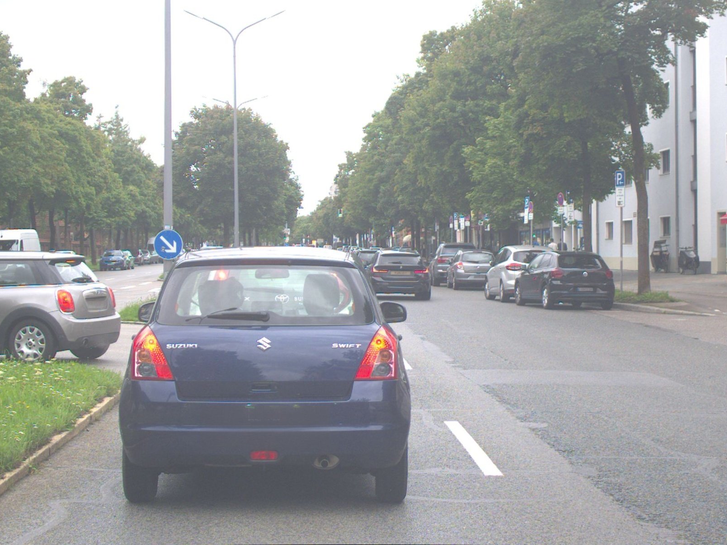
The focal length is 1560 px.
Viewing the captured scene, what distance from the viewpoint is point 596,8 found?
38.2 m

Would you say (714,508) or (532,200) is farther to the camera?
(532,200)

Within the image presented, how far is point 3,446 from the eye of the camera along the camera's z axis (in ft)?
32.0

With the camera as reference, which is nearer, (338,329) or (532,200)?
(338,329)

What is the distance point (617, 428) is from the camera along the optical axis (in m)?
13.3

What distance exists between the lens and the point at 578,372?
1932cm

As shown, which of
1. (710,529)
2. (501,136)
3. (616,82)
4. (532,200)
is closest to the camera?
(710,529)

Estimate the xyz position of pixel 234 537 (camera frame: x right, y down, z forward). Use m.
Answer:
(-0.68, 1.39, 8.22)

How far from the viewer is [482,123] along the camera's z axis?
208ft

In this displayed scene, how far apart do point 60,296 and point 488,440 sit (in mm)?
8016

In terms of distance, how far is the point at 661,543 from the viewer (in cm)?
820

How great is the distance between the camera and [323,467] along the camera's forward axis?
864 cm

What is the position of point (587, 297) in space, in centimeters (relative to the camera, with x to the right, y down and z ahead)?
(545, 60, 3800)

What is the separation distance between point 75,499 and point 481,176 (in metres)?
56.3

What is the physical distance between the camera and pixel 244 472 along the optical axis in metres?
9.20

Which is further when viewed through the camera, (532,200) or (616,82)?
(532,200)

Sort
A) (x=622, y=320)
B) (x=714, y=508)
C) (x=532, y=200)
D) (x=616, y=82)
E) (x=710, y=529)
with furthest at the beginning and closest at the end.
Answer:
(x=532, y=200)
(x=616, y=82)
(x=622, y=320)
(x=714, y=508)
(x=710, y=529)

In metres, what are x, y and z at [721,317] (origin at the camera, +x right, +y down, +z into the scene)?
(7.79, 0.98, 33.97)

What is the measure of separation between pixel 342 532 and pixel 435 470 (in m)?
2.31

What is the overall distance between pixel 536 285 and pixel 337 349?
3209 centimetres

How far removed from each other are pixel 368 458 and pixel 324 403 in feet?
1.27

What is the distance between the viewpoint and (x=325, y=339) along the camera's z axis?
8.68 meters

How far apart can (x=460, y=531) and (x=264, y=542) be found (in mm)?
1075
